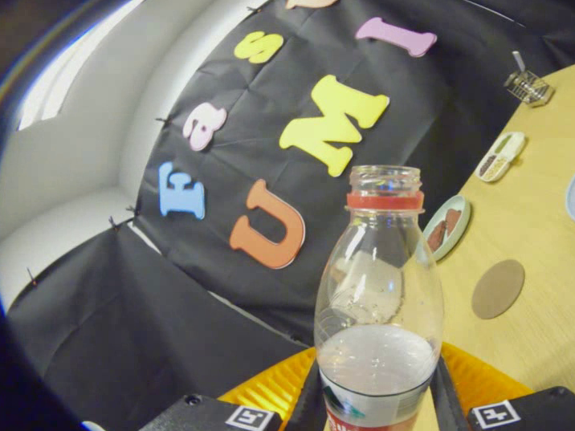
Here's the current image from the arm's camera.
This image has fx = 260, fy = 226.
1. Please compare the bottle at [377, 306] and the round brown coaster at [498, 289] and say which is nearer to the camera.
the bottle
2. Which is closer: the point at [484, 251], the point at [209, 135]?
the point at [484, 251]
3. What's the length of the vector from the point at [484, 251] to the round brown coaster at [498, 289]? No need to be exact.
roughly 13 cm
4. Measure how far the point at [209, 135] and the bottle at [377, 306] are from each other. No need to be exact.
roughly 115 cm
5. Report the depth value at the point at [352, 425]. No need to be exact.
roughly 9 cm
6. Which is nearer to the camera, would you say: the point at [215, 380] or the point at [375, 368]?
the point at [375, 368]
